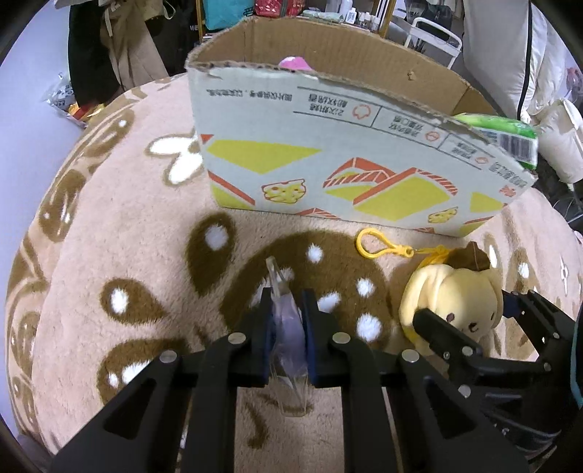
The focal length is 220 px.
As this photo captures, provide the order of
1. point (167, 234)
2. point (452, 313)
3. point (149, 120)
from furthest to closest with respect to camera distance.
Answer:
point (149, 120) > point (167, 234) > point (452, 313)

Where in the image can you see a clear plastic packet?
(288, 328)

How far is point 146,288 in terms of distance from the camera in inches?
5.27

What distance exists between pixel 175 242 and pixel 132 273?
0.141 ft

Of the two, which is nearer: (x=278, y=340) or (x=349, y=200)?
(x=278, y=340)

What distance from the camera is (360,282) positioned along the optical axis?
0.155 m

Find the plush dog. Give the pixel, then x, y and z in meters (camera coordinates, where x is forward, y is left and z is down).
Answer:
(448, 287), at (0.118, -0.106, 0.034)

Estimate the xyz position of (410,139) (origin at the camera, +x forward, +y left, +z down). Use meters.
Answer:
(0.090, -0.059, -0.047)

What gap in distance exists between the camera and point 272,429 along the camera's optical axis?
0.110 m

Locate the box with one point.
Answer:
(328, 153)

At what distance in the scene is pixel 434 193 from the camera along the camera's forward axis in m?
0.125

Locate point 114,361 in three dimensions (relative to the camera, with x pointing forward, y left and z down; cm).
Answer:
(10.9, 12.8, 9.2)

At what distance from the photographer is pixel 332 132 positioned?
0.094m

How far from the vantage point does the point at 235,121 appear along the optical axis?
9.1 centimetres

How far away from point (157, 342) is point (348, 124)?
17.1 cm

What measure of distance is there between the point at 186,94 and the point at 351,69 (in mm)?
215

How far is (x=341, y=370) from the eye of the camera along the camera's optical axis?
62 millimetres

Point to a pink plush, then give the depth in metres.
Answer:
[295,64], 0.141 metres

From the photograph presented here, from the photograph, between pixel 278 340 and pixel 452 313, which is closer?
pixel 278 340

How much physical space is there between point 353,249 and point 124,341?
0.186 meters

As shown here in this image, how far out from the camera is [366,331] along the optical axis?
0.141 meters
